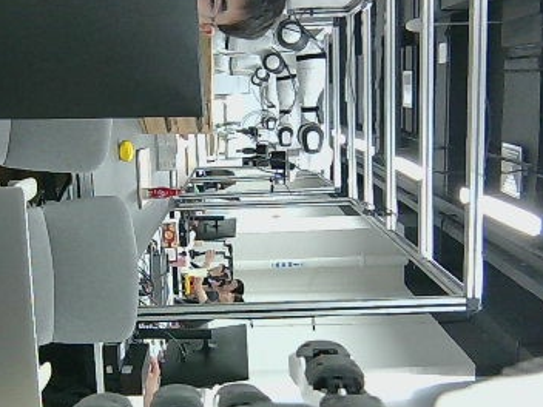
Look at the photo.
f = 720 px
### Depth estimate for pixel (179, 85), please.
Its depth is about 717 millimeters.

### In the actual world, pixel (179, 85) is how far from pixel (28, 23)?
approx 156 millimeters

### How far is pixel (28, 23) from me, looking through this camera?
I'd estimate 665 millimeters.

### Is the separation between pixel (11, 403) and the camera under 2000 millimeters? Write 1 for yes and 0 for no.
1

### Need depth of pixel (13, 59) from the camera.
Approximately 690 millimeters.

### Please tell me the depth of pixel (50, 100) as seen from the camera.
Close to 732 millimeters.

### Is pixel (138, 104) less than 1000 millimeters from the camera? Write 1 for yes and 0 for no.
1

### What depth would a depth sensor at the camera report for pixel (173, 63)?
It's roughly 701 millimeters from the lens.

